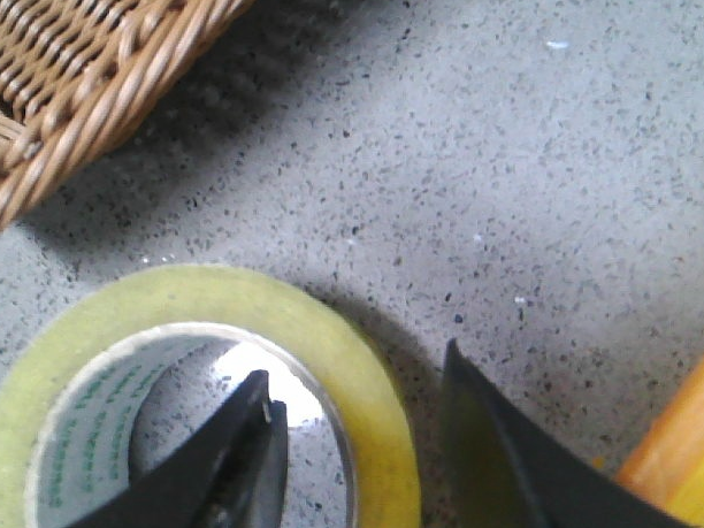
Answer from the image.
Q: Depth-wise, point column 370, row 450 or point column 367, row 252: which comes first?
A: Point column 370, row 450
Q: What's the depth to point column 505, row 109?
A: About 193 mm
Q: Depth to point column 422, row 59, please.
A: About 197 mm
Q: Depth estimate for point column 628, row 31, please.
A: About 194 mm
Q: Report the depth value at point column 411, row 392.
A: About 182 mm
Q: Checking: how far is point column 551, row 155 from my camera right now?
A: About 189 mm
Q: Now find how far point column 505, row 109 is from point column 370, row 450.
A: About 122 mm
